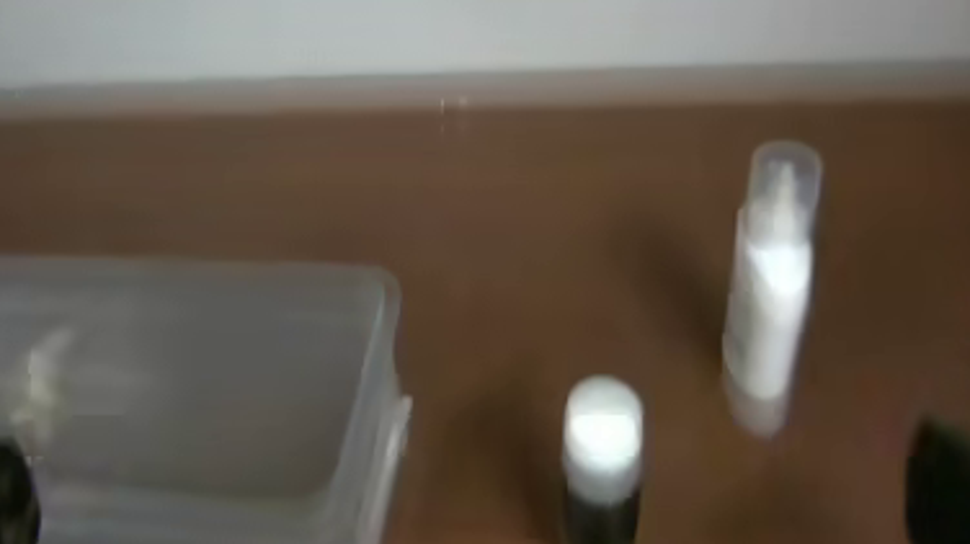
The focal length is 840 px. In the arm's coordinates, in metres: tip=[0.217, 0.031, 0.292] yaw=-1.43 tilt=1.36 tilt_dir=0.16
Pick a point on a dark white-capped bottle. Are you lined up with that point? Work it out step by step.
Dark white-capped bottle: pixel (599, 485)
Spot straight below the gripper: below the picture
Error right in the picture ≈ 0.039 m
Error up in the picture ≈ 0.130 m
Picture right, in the arm's axes = (cos(yaw), sin(yaw)) = (cos(-1.43), sin(-1.43)) = (0.140, -0.990)
Picture up, in the arm's axes = (-sin(yaw), cos(yaw)) = (0.990, 0.140)
Move = error right * picture right + error up * picture up = 0.039 * (0.140, -0.990) + 0.130 * (0.990, 0.140) = (0.134, -0.020) m
Goal = tip + move = (0.217, 0.031) + (0.134, -0.020) = (0.351, 0.011) m
Length of the move = sqrt(0.134^2 + (-0.020)^2) = 0.135 m
Lined up (within 0.02 m)? 0.135 >= 0.02, so no
